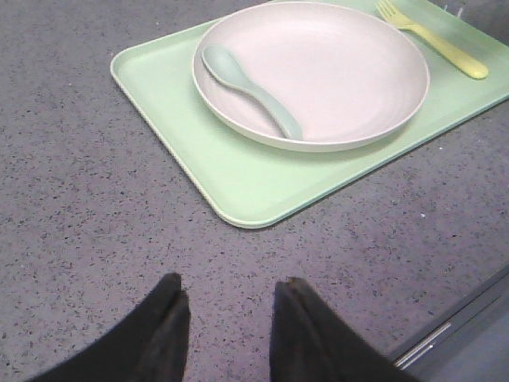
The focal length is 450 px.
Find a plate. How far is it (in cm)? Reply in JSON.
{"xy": [344, 70], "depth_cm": 47.2}
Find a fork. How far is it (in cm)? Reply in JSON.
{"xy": [465, 62], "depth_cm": 48.0}
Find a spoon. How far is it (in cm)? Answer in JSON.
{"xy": [219, 60], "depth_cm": 45.6}
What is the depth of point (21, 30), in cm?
52.7
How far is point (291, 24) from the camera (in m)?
0.51
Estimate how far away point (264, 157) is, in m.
0.40
